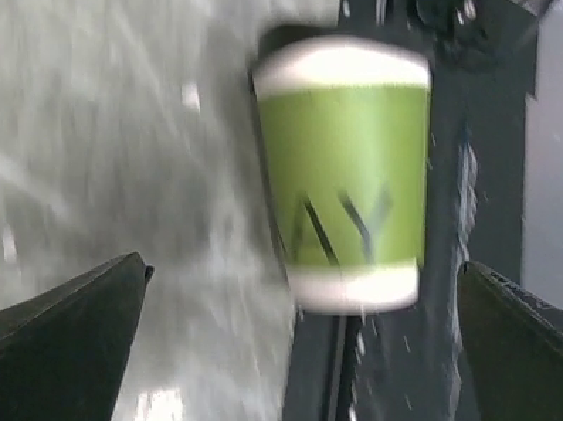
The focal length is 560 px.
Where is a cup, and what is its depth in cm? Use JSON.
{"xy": [342, 99], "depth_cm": 22.7}
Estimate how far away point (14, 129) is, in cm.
23.6
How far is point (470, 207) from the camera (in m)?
0.342
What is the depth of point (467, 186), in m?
0.344
